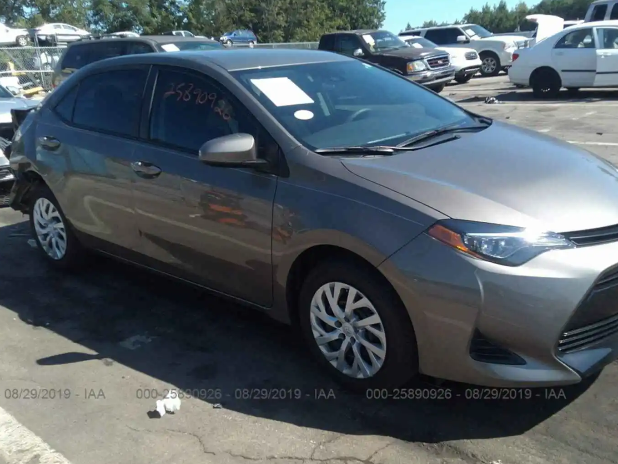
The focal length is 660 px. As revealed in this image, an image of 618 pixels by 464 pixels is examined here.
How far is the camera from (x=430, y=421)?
10.7 feet

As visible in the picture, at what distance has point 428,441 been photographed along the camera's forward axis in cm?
311

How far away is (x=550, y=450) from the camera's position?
2.96 metres

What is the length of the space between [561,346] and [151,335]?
105 inches

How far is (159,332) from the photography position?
4.50 metres

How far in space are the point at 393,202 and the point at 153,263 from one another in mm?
2101

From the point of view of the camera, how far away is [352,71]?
464 centimetres

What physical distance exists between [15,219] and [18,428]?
4.49 m

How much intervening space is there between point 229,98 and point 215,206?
0.66m

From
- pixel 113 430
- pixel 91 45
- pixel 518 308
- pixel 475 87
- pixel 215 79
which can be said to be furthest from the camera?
pixel 475 87

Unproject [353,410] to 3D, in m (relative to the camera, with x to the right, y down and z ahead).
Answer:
(0.23, 0.91, 3.40)

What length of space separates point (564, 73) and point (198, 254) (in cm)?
1302

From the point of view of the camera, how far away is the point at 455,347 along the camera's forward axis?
9.85 ft

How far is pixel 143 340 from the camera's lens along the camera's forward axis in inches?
173

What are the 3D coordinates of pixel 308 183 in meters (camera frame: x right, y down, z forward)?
(0.00, -0.25, 3.51)

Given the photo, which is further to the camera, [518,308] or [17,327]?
[17,327]

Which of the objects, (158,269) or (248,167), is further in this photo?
(158,269)

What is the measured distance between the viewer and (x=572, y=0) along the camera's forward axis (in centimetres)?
6186

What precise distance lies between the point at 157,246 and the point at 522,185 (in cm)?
244

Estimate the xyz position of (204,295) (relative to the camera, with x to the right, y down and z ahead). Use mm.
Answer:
(-774, 474, 5011)

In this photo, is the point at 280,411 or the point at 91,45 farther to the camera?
the point at 91,45

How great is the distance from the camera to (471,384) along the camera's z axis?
3382mm

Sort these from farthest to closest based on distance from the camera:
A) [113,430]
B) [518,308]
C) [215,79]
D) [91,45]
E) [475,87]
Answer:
[475,87] > [91,45] > [215,79] > [113,430] > [518,308]
